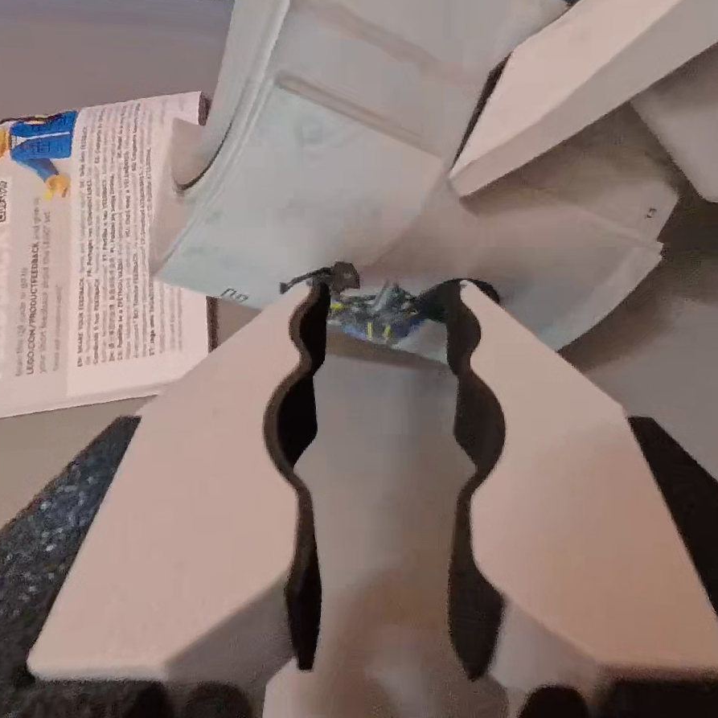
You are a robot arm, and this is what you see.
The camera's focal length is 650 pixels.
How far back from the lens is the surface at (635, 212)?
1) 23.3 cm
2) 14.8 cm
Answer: 2)
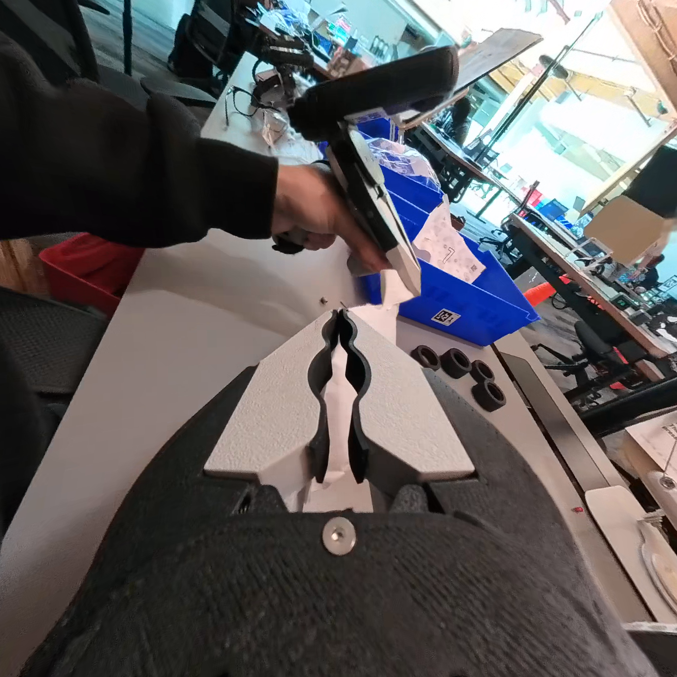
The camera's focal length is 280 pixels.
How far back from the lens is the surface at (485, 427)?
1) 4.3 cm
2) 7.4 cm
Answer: 2)
